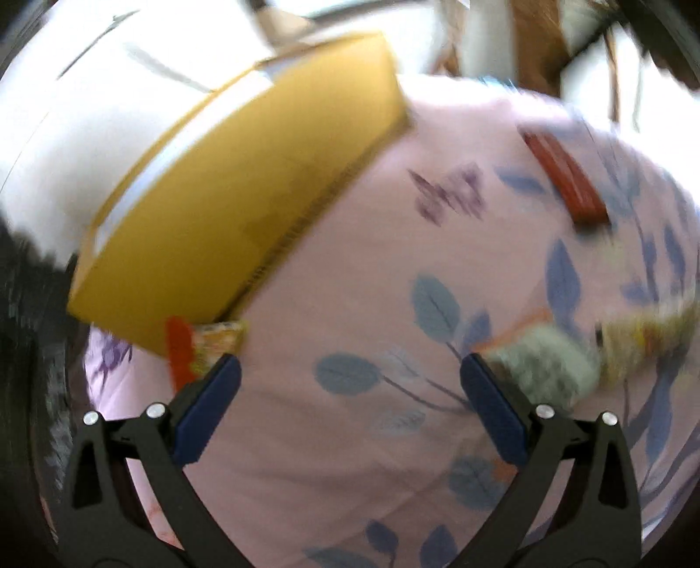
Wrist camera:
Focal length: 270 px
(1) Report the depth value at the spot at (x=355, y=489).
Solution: Approximately 4.1 in.
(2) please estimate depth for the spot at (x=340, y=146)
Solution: Approximately 8.2 in.
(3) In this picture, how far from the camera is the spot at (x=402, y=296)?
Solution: Approximately 6.0 in.
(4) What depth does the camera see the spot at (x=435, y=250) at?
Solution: Approximately 6.3 in.
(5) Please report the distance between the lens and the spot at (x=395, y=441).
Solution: Approximately 4.5 in.
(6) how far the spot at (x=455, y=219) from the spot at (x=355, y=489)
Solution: Approximately 6.8 in.
